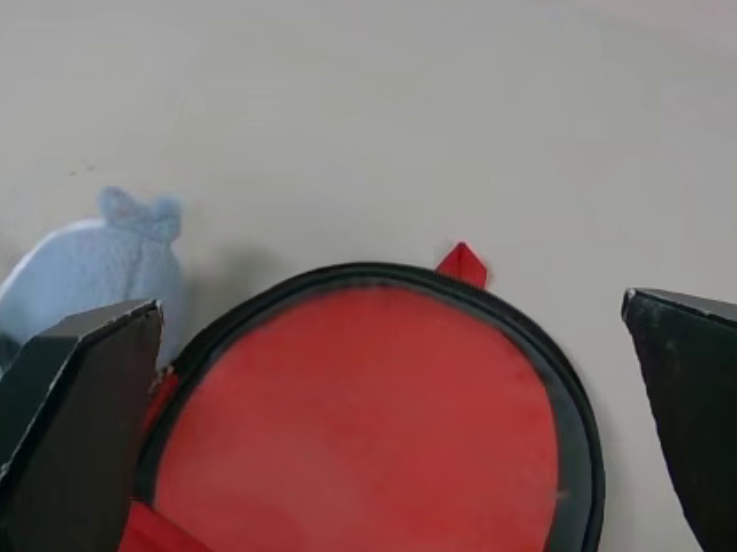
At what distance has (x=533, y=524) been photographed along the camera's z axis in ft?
0.806

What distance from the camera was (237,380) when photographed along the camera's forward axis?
0.284m

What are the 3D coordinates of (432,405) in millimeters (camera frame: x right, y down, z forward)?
(24, 50, 277)

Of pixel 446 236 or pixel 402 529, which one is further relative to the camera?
pixel 446 236

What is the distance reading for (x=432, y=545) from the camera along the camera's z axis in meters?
0.243

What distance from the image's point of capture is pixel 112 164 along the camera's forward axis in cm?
38.7

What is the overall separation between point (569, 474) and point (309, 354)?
108 millimetres

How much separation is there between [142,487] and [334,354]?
90 millimetres

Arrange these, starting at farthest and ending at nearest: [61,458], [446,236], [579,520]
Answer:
[446,236] > [579,520] > [61,458]

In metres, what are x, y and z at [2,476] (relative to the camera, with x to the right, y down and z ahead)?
(-0.032, 0.017, 0.059)

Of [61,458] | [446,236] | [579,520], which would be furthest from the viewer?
[446,236]

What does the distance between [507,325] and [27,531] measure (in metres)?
0.253

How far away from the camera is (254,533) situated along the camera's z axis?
24.6 cm

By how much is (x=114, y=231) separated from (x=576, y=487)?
0.195 metres

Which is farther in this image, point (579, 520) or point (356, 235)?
point (356, 235)

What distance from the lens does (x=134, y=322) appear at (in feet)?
0.302

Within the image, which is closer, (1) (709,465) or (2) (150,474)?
(1) (709,465)

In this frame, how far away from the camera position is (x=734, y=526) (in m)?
0.081

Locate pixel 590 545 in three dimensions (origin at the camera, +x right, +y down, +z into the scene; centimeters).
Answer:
(7.2, 8.8, 24.0)

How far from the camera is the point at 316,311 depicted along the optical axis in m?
0.305

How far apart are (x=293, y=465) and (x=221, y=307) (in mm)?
88

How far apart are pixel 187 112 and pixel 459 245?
0.191 m

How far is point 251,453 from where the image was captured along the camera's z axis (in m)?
0.265
